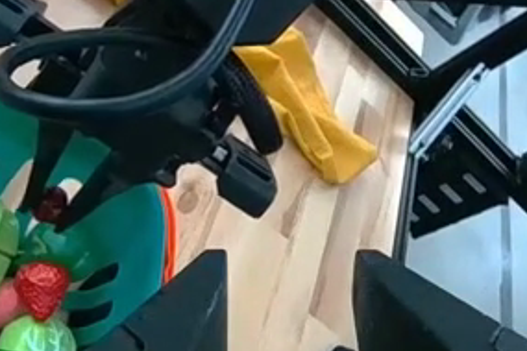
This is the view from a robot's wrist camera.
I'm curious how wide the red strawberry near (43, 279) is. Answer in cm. approx. 3cm
